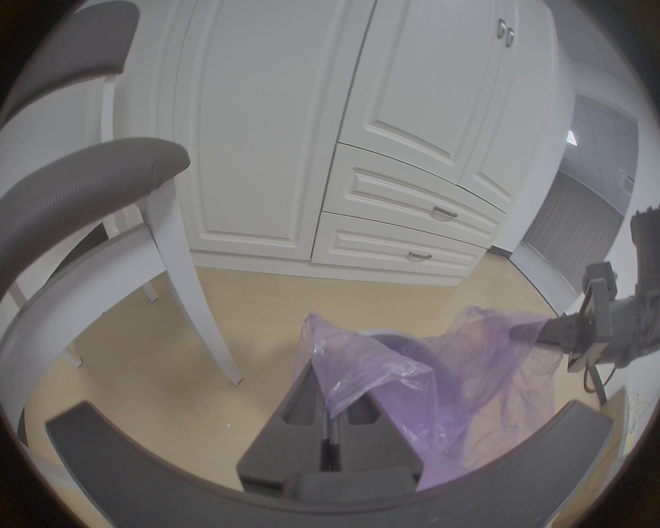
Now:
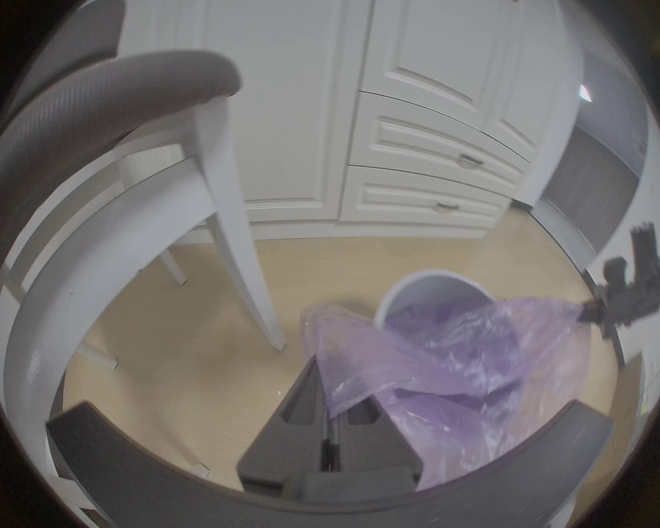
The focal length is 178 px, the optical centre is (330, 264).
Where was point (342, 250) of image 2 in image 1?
[311, 291]
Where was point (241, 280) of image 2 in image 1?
[191, 322]
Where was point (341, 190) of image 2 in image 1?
[315, 235]
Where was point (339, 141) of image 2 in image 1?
[315, 189]
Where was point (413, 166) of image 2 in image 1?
[386, 217]
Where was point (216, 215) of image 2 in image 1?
[166, 272]
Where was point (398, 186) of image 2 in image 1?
[371, 235]
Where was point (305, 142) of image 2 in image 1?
[283, 187]
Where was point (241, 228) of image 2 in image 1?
[189, 282]
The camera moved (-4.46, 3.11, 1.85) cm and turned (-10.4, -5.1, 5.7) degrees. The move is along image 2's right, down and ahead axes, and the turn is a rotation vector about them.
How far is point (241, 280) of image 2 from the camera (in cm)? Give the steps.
Match in image 1: (191, 322)
Lens distortion: too large to triangulate
Depth by eye ≈ 16.5 cm
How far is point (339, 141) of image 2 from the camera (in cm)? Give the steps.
Match in image 1: (315, 189)
Lens distortion: too large to triangulate
Depth by eye ≈ 37.6 cm
